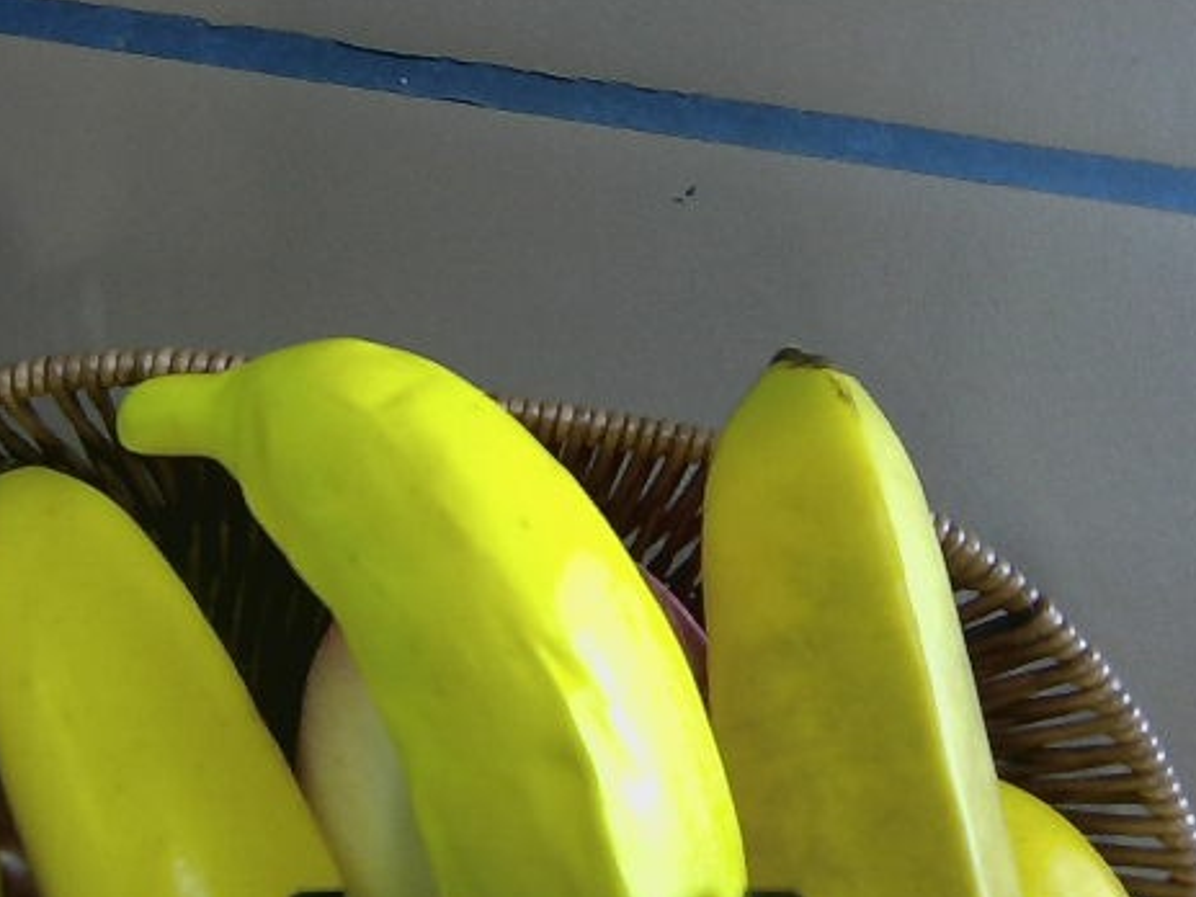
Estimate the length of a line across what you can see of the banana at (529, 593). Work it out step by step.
Actual span ~ 3.9 cm
Opposite edges: (376, 697), (615, 536)
Span in the image = sqrt((615 - 376)**2 + (697 - 536)**2) = 288 px
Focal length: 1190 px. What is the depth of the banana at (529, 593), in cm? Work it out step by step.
Distance = focal length * actual span / span in the image = 1190 * 3.9 / 288 = 16.1 cm
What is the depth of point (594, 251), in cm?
26.4
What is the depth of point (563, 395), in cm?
26.3
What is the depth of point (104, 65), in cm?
26.5
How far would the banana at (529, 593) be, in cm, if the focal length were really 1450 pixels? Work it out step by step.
Distance = focal length * actual span / span in the image = 1450 * 3.9 / 288 = 19.6 cm
